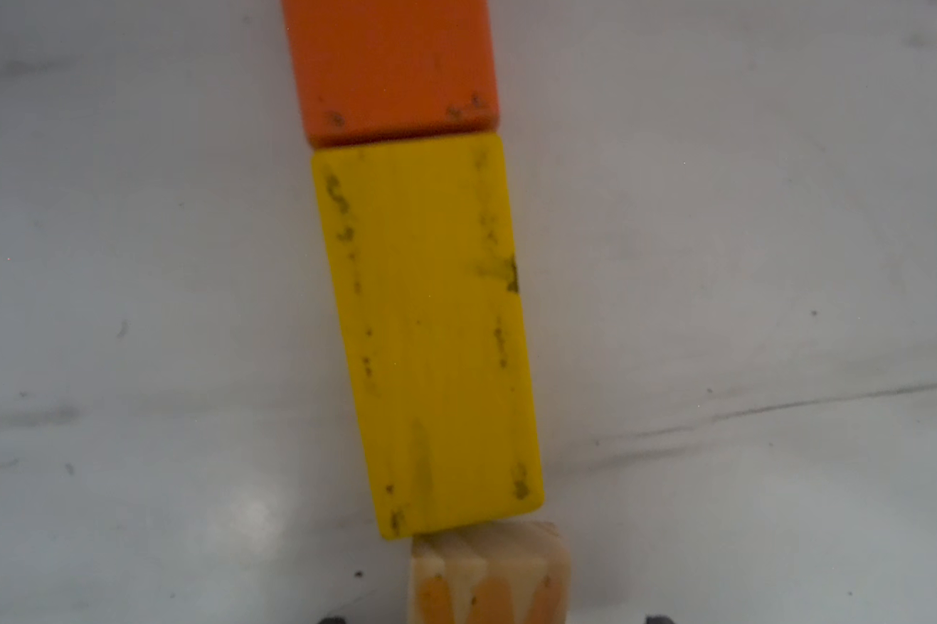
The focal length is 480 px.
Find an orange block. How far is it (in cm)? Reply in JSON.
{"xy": [388, 49], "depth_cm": 6.6}
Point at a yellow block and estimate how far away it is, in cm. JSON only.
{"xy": [431, 330], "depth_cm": 7.3}
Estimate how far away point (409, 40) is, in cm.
6.6
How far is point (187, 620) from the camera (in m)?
0.091
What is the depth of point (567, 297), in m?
0.091
